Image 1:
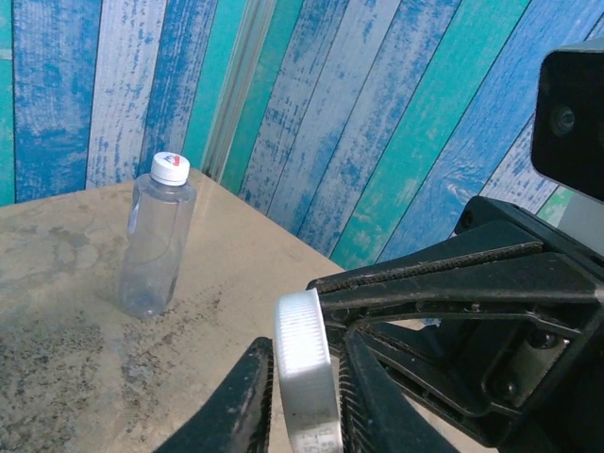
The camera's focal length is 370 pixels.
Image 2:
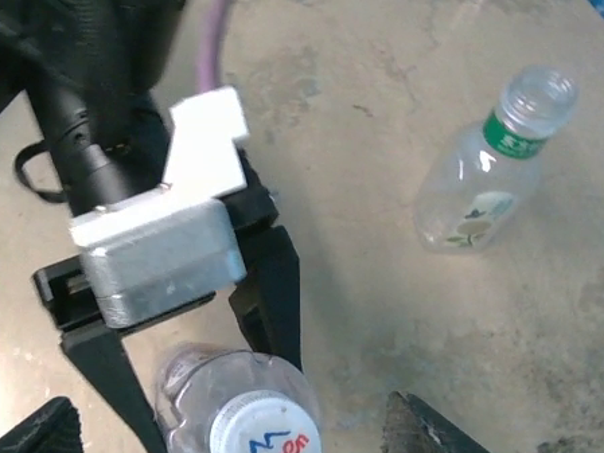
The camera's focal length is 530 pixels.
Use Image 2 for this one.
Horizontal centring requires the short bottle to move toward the left.
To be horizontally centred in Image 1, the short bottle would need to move right.
